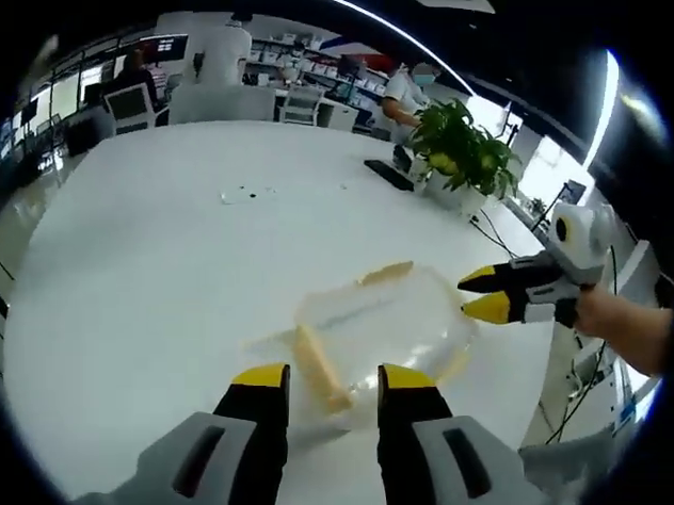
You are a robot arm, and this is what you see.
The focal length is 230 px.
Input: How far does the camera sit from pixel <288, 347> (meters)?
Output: Depth: 0.200 meters.
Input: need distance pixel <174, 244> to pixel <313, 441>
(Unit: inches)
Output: My estimate is 10.8 inches.
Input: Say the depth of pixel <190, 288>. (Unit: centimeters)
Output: 20.6 centimeters.
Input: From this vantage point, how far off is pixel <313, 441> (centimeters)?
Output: I'd say 13.9 centimeters.
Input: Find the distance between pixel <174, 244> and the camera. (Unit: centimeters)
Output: I'd say 23.6 centimeters.
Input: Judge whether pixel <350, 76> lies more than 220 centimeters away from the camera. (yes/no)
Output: yes
